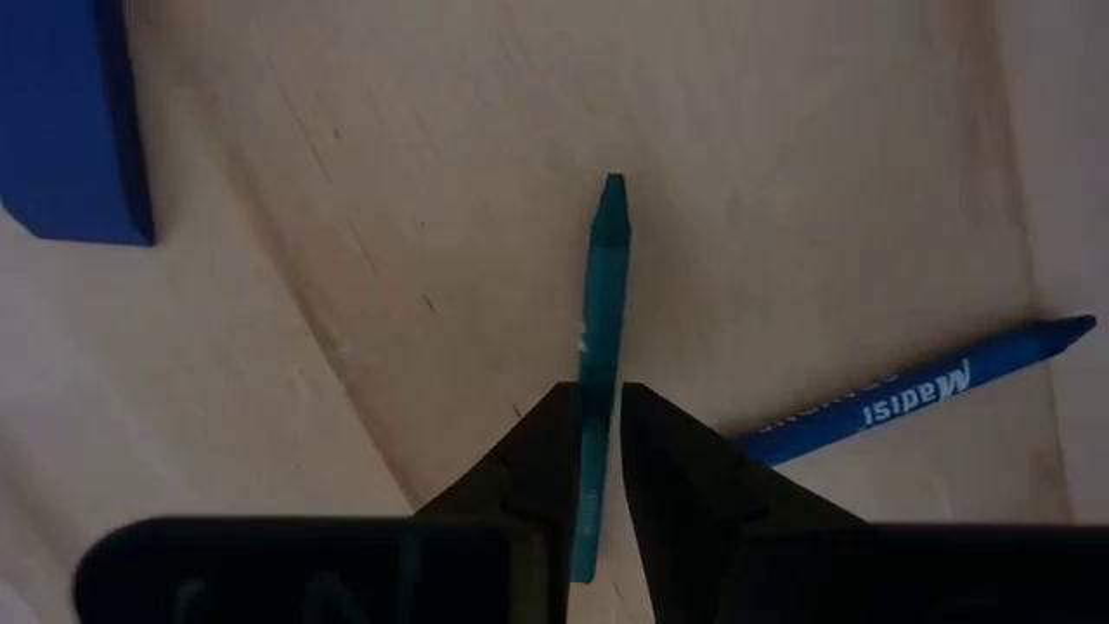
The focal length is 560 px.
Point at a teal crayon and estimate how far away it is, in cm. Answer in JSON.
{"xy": [602, 295], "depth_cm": 10.6}
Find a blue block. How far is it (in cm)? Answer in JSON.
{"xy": [70, 122], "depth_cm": 9.3}
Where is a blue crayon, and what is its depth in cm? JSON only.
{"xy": [901, 403], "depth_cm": 11.1}
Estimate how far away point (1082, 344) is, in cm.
11.9
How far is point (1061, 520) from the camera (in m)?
0.13
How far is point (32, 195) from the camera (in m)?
0.10
